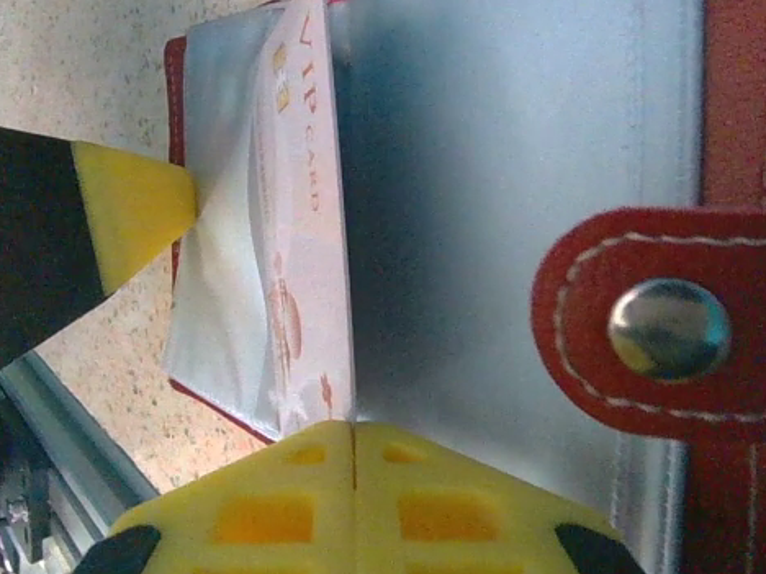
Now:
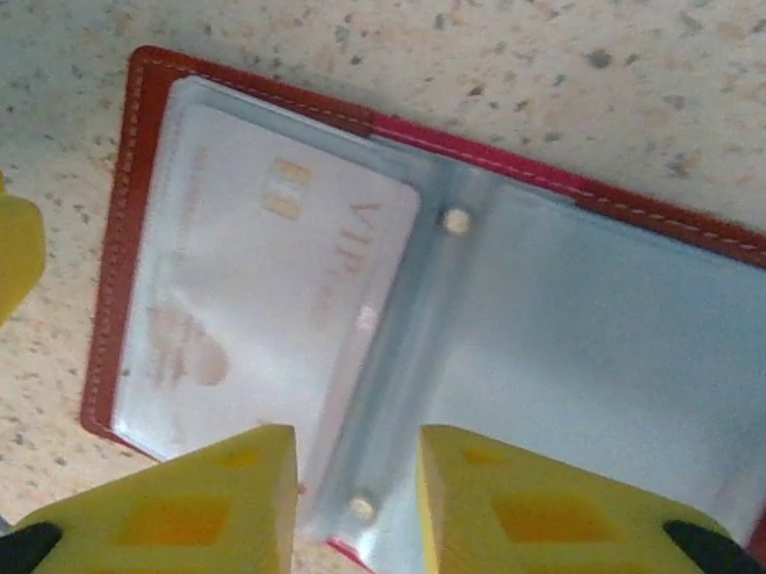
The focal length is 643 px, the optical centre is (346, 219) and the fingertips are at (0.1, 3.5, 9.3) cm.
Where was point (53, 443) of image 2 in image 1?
[149, 387]
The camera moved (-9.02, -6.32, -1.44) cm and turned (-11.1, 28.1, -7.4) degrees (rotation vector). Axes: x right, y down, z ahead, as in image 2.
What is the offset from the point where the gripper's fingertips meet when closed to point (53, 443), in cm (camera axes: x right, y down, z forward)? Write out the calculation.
Match in image 1: (149, 387)
Lens distortion: small
With the camera's turn undone = (149, 387) rotated by (11.1, -28.1, 7.4) degrees = (-305, 232)
Disparity in x = -305 − 53 = -358 px
Pixels from centre = -305 − 346 = -651 px
Depth = (focal length × move right − pixels from centre × move ahead) ÷ disparity = (643 × (-9.02) − (-651) × (-1.44)) ÷ (-358) = (-5799.86 − 937.44) ÷ (-358) = -6737.3 ÷ (-358) = 18.8 cm
Right of the camera ≈ -8.7 cm
Down from the camera ≈ 6.7 cm
Offset = (right, down, depth) − fingertips = (-8.7, 6.7, 18.8) − (0.1, 3.5, 9.3) = (-8.8, 3.2, 9.5) cm
Between the fingers? no
